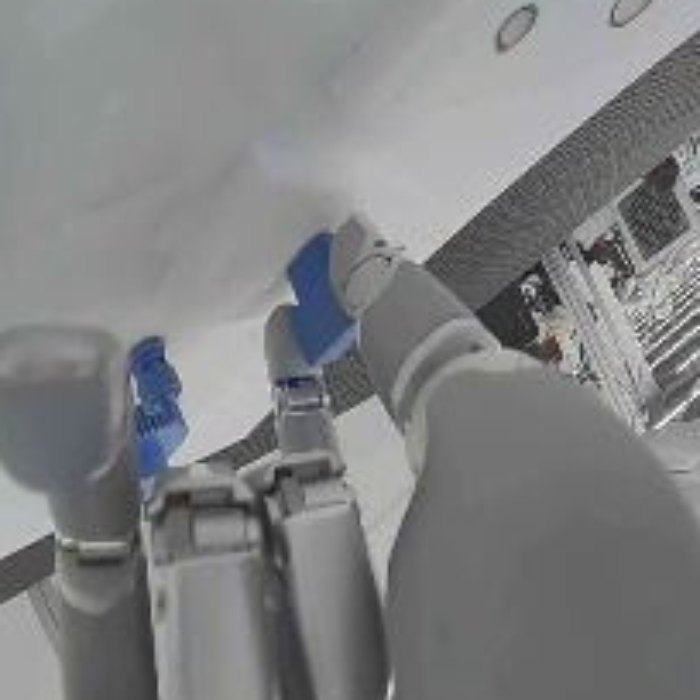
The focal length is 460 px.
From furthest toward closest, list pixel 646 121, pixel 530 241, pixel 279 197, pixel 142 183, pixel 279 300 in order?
pixel 530 241, pixel 646 121, pixel 279 300, pixel 279 197, pixel 142 183

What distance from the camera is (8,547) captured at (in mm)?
187

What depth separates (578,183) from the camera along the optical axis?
0.335m

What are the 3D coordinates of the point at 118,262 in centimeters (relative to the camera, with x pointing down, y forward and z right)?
(-1.7, 10.2, -5.4)

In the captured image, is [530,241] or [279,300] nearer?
[279,300]

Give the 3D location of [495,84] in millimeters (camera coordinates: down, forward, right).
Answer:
(-62, 121, 40)

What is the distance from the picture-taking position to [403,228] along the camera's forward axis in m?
0.183

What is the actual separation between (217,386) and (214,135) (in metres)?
0.141

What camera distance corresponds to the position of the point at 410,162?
0.466 feet

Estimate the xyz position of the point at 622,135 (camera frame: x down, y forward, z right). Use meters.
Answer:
(-0.130, 0.286, 0.192)

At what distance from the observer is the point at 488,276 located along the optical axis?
1.415 feet

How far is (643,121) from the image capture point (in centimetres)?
28.3

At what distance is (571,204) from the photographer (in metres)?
0.381

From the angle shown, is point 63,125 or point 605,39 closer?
point 63,125

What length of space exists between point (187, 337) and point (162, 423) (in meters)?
0.035

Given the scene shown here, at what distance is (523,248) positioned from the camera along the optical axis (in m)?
0.418

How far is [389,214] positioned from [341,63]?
2.91 inches

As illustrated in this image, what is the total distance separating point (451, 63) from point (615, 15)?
0.209ft

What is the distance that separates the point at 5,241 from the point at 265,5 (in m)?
0.058

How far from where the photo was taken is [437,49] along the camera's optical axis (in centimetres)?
9.5

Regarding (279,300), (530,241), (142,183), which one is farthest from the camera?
(530,241)
